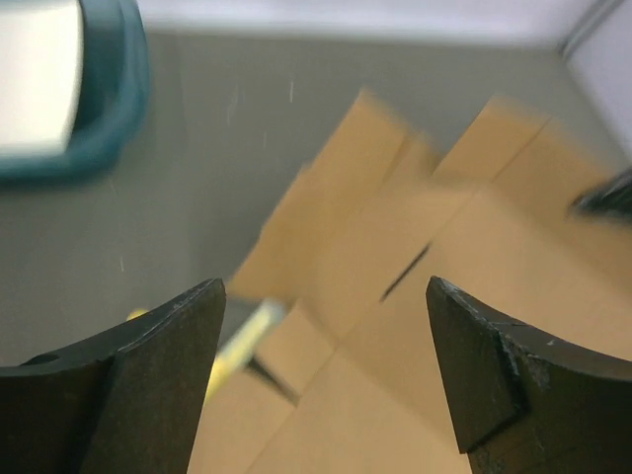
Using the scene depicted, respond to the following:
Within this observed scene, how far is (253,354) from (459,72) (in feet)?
1.685

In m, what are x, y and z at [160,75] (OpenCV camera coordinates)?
(-0.187, -0.188, 0.444)

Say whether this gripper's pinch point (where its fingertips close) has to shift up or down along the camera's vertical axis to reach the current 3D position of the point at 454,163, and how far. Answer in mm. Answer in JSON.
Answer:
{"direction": "up", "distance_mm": 71}

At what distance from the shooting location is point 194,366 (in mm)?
117

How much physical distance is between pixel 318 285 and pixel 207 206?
142mm

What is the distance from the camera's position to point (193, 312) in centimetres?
11.7

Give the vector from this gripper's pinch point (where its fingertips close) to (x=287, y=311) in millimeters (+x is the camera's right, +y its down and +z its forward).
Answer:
(-31, 47, 198)

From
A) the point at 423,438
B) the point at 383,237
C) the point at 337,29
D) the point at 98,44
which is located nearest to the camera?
the point at 383,237

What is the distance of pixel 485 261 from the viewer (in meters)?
0.293

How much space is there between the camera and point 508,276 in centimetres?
29.1

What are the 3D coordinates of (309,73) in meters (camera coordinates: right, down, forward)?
(-0.015, -0.216, 0.506)

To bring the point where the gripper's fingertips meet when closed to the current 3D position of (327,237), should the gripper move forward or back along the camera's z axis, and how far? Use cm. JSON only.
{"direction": "forward", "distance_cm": 15.9}

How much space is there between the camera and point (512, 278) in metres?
0.290

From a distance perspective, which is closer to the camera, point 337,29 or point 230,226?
point 230,226

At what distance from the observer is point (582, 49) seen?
730 mm

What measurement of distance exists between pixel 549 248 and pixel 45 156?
1.316 feet

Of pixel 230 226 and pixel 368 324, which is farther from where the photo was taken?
pixel 230 226

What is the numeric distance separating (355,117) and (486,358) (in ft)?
0.585

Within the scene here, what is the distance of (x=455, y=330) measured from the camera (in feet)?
0.380

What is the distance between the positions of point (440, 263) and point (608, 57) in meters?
0.671

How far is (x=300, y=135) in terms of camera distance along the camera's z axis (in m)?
0.457

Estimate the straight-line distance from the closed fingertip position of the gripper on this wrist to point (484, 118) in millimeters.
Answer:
170

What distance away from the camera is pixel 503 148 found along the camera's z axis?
25.9cm

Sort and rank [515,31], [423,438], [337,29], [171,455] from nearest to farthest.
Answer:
[171,455], [423,438], [337,29], [515,31]

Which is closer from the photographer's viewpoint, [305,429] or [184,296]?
[184,296]

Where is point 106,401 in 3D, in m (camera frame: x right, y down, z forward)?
(-0.040, 0.031, 0.072)
